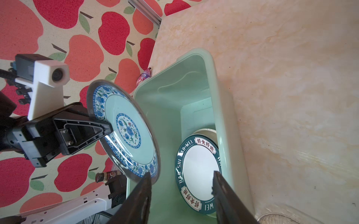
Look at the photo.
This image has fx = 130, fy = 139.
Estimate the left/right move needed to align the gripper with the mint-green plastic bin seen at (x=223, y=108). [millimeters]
66 mm right
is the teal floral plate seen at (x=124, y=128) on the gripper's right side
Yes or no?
no
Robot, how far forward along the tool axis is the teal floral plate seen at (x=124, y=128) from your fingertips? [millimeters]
approx. 93 mm
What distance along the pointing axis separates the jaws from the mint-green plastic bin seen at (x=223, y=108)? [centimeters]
approx. 11.4 cm
